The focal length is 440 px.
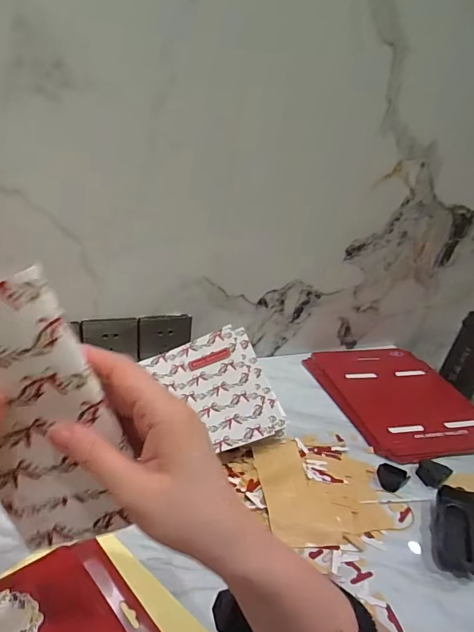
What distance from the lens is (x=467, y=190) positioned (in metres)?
0.785

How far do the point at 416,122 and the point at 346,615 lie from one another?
63.4 cm

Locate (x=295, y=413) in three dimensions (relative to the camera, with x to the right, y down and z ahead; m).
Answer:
(0.090, 0.160, 0.687)

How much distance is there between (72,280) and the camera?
1.974ft

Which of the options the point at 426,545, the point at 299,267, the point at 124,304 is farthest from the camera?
the point at 299,267

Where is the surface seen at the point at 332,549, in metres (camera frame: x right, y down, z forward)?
(0.107, 0.262, 0.460)

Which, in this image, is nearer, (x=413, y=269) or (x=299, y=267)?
(x=299, y=267)

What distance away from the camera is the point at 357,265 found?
0.773 m

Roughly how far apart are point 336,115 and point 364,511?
511 millimetres

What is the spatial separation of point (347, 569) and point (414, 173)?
0.577 meters

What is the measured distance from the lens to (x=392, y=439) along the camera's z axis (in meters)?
0.635

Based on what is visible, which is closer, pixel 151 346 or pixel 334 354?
pixel 151 346

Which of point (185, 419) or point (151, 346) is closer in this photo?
point (185, 419)

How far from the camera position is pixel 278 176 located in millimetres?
682

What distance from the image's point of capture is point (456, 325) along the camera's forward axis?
881 millimetres

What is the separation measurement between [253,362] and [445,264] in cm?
45.0

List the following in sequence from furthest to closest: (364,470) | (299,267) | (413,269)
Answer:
1. (413,269)
2. (299,267)
3. (364,470)

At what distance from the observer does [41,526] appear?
25.4 centimetres

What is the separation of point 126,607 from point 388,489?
0.363m

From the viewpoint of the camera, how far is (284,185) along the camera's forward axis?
0.684m

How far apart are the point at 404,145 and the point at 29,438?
25.26 inches

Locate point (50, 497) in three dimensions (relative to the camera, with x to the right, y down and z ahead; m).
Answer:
(-0.117, 0.115, 0.249)

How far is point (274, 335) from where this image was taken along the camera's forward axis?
2.578ft
